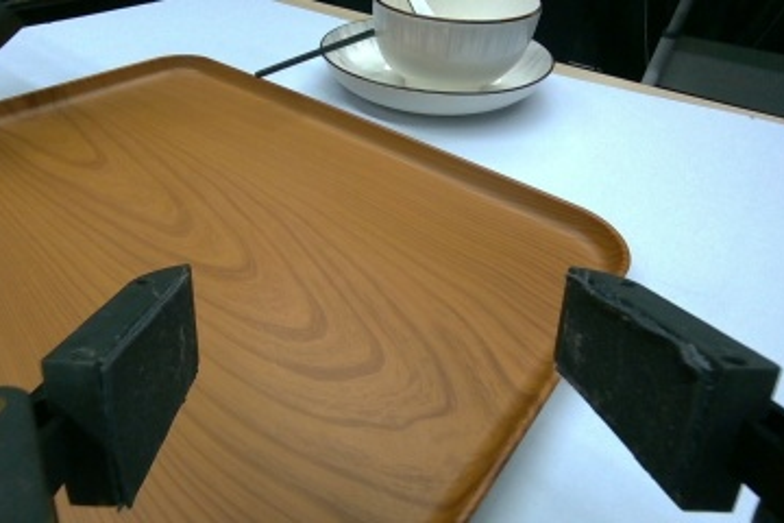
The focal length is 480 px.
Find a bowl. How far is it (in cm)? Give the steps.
Location: (456, 49)
Edges: (380, 44), (528, 44)
Size in the image = 528 − 380 = 148 px
Real size ≈ 9.7 cm
Depth = focal length × real size ÷ size in the image = 480 × 9.7 ÷ 148 = 31.5 cm
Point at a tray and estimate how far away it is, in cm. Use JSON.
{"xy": [377, 256], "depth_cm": 22.5}
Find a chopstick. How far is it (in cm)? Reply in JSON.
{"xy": [273, 70], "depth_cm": 37.9}
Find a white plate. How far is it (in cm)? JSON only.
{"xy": [512, 86], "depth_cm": 31.7}
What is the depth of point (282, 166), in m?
0.284
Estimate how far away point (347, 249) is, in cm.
22.8
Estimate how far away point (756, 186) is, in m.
0.286
